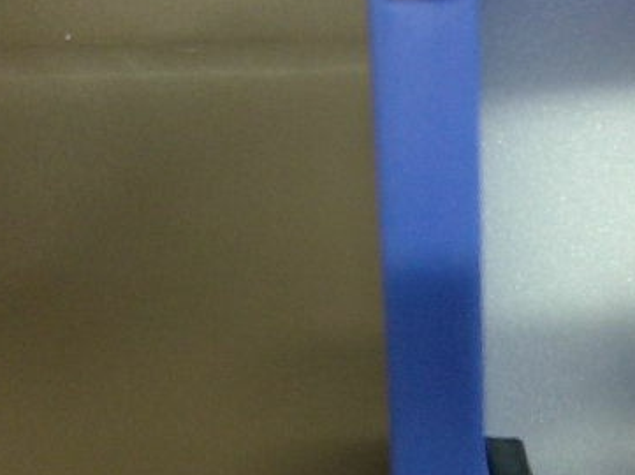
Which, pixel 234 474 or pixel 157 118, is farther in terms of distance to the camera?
pixel 234 474

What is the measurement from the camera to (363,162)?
272 mm

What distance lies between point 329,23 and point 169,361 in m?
0.13

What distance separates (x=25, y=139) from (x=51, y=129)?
0.01 meters

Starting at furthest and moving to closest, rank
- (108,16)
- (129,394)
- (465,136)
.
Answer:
1. (129,394)
2. (108,16)
3. (465,136)

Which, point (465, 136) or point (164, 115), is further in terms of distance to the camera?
point (164, 115)

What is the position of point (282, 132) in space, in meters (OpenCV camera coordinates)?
(-0.011, -0.035, 0.271)

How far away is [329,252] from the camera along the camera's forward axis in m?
0.28

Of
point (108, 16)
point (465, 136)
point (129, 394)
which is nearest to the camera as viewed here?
point (465, 136)

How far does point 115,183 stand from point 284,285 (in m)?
0.07

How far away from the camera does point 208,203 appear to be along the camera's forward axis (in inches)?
10.90

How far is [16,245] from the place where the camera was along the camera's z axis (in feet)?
0.94

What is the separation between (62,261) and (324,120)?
101mm

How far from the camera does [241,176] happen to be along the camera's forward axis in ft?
0.90

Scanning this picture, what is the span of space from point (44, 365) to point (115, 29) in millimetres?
119

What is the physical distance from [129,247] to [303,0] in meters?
0.10

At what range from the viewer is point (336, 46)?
10.37 inches

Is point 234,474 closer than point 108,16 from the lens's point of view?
No

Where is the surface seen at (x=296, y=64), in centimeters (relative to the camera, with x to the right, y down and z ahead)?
(-0.7, -5.7, 26.5)

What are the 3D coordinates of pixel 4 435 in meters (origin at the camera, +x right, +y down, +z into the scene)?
(-0.110, 0.070, 0.306)

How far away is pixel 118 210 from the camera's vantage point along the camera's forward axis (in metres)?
0.28

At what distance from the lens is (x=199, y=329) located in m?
0.29

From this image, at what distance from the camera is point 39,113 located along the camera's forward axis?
27.5 centimetres
